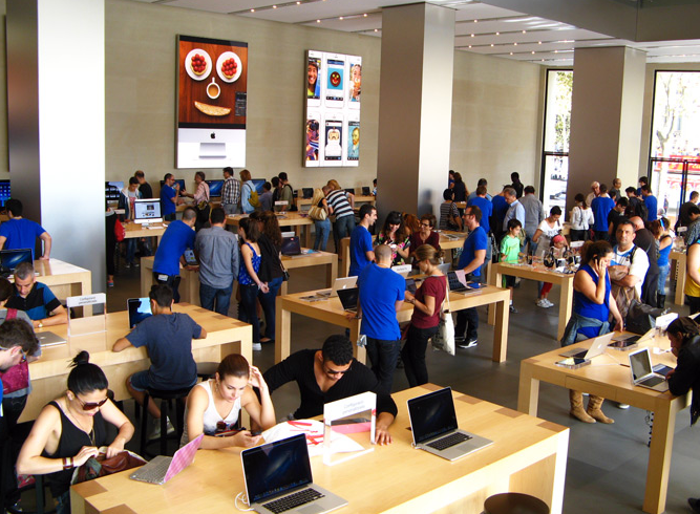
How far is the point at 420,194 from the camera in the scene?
1163cm

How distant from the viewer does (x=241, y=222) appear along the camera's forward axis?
7.33m

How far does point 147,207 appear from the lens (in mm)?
10636

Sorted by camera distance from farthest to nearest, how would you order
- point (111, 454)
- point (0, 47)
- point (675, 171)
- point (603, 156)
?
point (675, 171) → point (603, 156) → point (0, 47) → point (111, 454)

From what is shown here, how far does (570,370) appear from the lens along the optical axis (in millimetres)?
4947

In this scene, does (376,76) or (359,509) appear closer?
(359,509)

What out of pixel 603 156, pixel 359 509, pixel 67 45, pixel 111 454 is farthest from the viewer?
pixel 603 156

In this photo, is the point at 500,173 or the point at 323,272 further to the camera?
the point at 500,173

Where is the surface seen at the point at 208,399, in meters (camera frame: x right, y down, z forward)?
(-0.71, 0.71, 3.70)

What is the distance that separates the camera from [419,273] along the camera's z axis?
837cm

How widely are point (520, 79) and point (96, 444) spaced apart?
61.8 feet

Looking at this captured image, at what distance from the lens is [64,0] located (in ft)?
24.7

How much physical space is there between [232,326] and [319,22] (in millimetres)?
10062

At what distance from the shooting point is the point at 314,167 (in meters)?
15.9

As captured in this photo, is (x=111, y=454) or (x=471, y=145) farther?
(x=471, y=145)

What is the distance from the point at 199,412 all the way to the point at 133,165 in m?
10.1

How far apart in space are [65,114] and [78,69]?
1.61ft

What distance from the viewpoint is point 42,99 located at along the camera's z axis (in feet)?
24.5

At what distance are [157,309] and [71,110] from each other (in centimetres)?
381

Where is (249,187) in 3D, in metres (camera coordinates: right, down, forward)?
(-1.75, -1.22, 12.85)

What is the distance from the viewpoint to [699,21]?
43.6 ft

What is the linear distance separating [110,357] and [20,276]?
3.67 ft

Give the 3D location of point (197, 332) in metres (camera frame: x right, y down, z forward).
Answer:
(-1.04, 0.51, 5.05)
